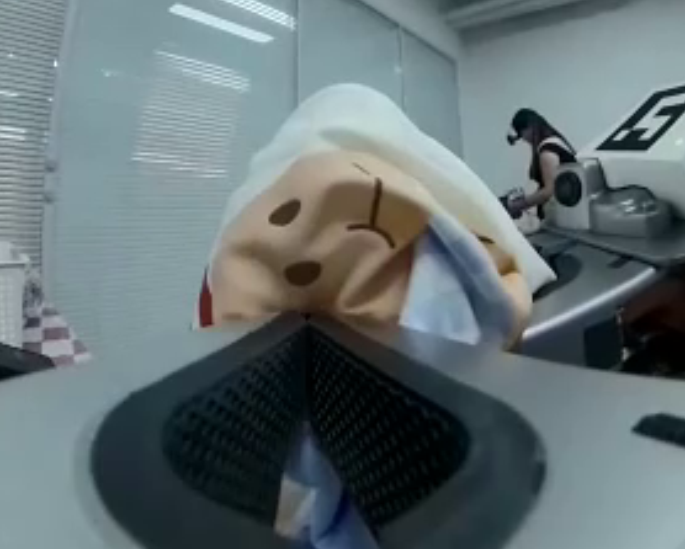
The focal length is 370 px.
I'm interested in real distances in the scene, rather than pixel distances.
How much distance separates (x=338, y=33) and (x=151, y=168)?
1373 millimetres

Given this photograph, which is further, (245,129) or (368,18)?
(368,18)

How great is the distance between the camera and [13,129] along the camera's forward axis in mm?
828

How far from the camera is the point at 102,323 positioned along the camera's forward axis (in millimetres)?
1190

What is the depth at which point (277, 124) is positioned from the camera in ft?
5.259

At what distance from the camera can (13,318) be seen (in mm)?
579

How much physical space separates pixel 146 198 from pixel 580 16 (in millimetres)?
3760

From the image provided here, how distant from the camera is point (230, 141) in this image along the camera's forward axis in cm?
143.3

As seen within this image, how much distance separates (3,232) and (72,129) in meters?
0.398

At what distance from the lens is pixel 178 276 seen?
1.376 meters

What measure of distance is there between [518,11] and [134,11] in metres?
3.161

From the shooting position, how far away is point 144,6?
1006mm

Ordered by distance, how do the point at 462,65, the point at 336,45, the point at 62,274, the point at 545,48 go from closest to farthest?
the point at 62,274
the point at 336,45
the point at 545,48
the point at 462,65

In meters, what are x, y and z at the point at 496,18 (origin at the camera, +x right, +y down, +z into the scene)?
(1.488, -2.187, 2.706)

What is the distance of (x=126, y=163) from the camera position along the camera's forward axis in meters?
1.129

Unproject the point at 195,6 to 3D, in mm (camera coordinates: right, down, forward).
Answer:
(-603, -1058, 1159)

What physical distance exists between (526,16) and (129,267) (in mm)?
3805

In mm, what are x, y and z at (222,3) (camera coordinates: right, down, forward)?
(-516, -1136, 1244)

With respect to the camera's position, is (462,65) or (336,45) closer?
(336,45)

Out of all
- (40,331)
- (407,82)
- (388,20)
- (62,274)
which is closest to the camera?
(40,331)

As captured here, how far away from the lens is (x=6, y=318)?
568 mm

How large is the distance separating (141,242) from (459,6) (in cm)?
335.9

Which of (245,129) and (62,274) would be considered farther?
(245,129)
